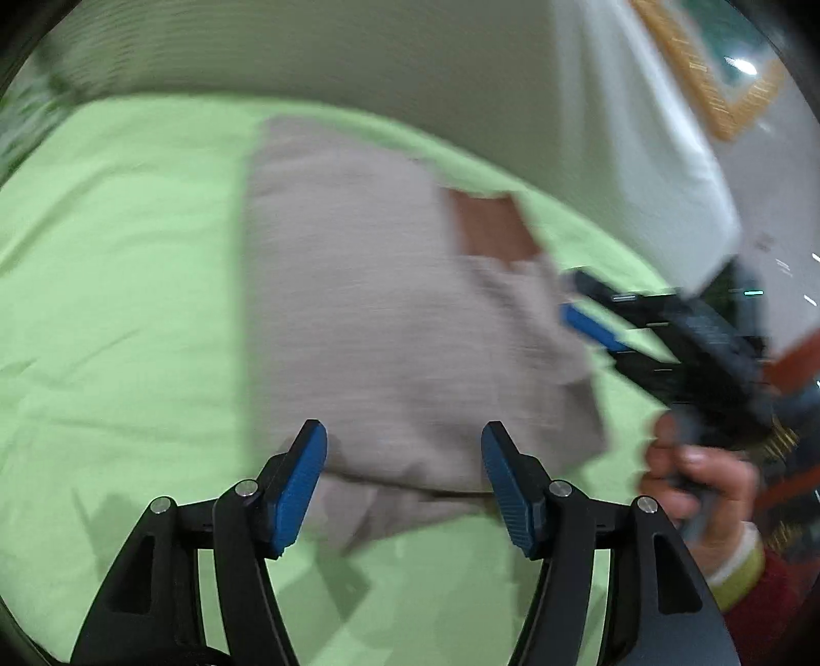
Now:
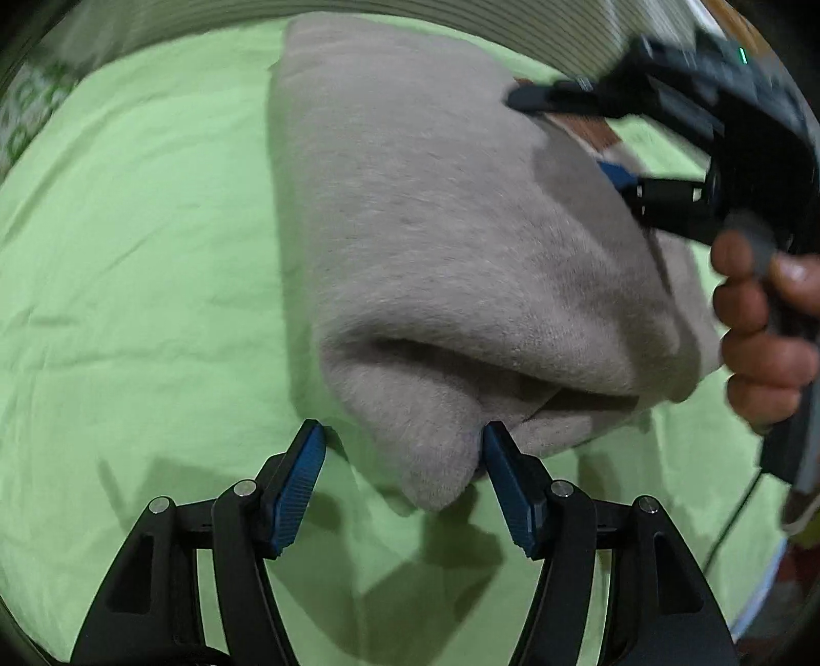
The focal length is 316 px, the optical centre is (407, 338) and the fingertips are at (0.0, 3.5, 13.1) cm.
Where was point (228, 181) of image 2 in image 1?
[200, 285]
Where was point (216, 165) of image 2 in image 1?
[191, 267]
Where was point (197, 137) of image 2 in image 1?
[177, 231]
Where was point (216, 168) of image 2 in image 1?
[191, 269]
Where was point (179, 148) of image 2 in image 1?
[160, 236]
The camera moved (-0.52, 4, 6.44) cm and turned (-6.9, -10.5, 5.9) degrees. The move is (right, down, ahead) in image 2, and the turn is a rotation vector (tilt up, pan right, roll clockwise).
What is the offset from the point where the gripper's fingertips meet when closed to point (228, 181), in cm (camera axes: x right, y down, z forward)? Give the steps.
Match in image 1: (200, 285)
Lens distortion: too large to triangulate
Estimated depth ~ 13.7 cm
Right of the camera ~ -9.8 cm
Down from the camera ~ -8.6 cm
From the fingertips = (right, down, depth) - fingertips = (-9.8, -8.6, 13.7) - (0.0, 3.5, 13.1) = (-9.8, -12.1, 0.6) cm
Between the fingers? no
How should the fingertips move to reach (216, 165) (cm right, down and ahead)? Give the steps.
Match in image 1: (191, 267)
Lens distortion: too large to triangulate
Estimated depth ~ 13.8 cm
Right of the camera ~ -11.0 cm
Down from the camera ~ -10.0 cm
From the fingertips = (right, down, depth) - fingertips = (-11.0, -10.0, 13.8) - (0.0, 3.5, 13.1) = (-11.0, -13.5, 0.7) cm
Between the fingers? no
